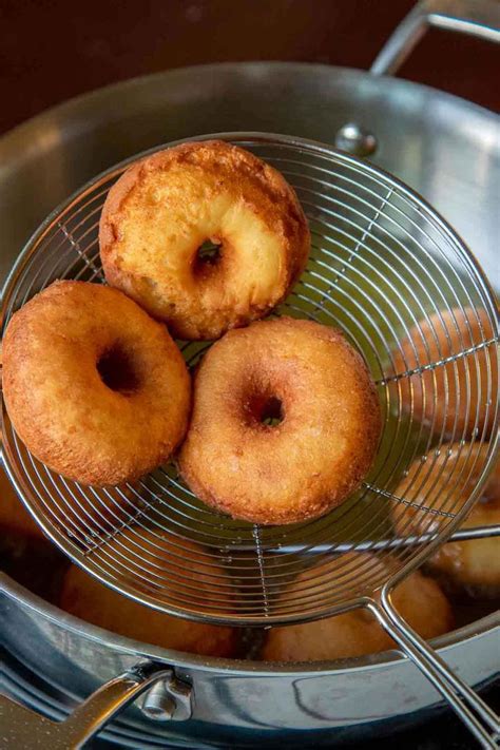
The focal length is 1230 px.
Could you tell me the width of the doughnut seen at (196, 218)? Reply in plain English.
It measures about 8.4cm.
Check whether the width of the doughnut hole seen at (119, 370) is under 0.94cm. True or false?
false
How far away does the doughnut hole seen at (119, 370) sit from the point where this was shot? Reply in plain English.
That's 50.2cm.
